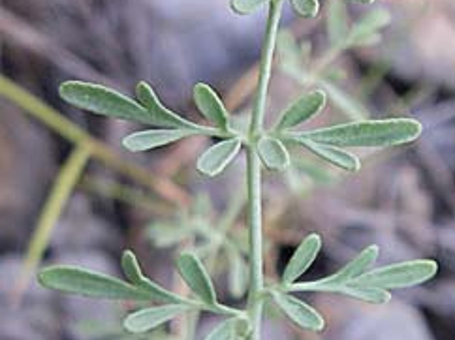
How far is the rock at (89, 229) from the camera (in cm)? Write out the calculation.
Edge pixels: (51, 238), (122, 238)
Actual size ≈ 2.7 cm
Size in the image = 122 - 51 = 71 px
Focal length ≈ 1460 px
Distance from the camera = focal length · actual size / size in the image = 1460 · 2.7 / 71 = 55.5 cm
